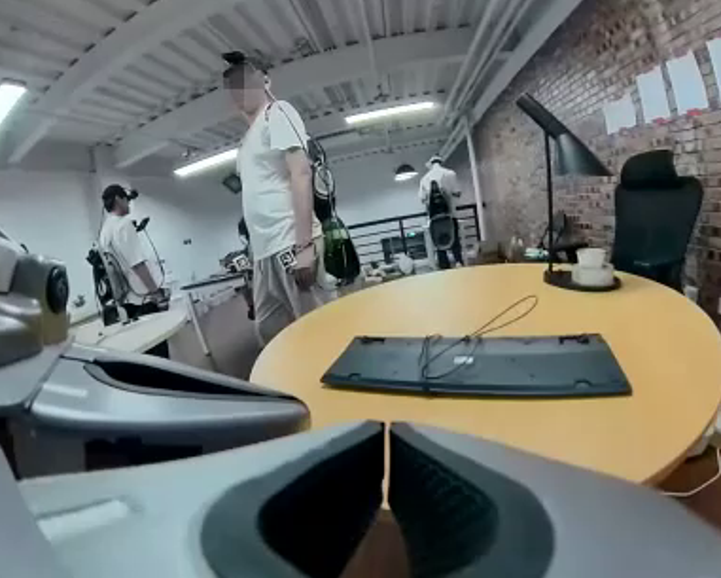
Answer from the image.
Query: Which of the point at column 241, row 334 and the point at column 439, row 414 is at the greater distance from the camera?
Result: the point at column 241, row 334
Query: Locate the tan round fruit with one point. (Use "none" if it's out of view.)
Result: none
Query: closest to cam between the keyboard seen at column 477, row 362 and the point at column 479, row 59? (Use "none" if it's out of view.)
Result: the keyboard seen at column 477, row 362
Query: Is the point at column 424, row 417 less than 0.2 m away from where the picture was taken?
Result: no
